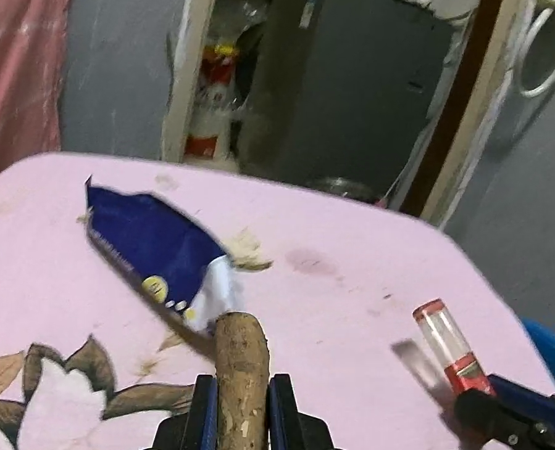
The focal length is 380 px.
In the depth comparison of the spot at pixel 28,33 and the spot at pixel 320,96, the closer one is the spot at pixel 28,33.
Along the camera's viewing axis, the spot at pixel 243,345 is 4.7 inches out.
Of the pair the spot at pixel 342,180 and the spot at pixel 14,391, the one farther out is the spot at pixel 342,180.
